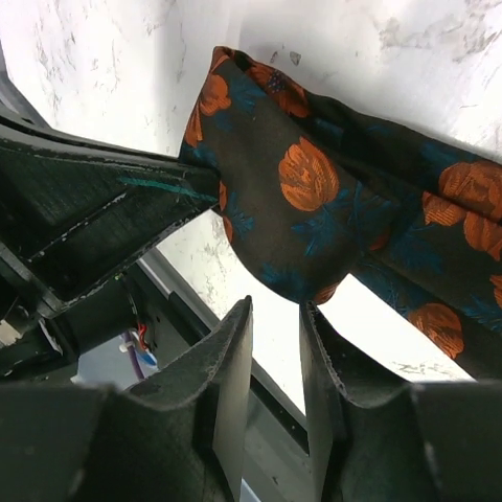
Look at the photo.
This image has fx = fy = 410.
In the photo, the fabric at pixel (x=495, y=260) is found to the right of the gripper.
